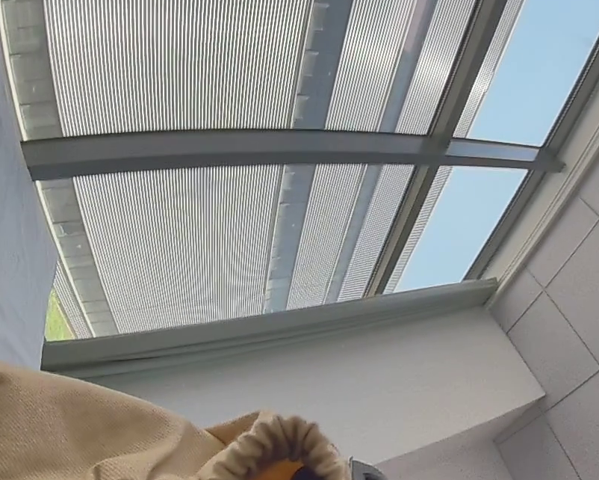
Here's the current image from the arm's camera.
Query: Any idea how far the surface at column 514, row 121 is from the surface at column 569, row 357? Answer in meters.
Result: Approx. 1.46 m
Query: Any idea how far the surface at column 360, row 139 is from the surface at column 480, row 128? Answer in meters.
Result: Approx. 0.70 m
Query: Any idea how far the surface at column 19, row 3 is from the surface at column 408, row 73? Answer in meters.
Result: Approx. 1.38 m
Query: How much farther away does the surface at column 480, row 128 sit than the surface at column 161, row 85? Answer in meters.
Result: Approx. 0.55 m
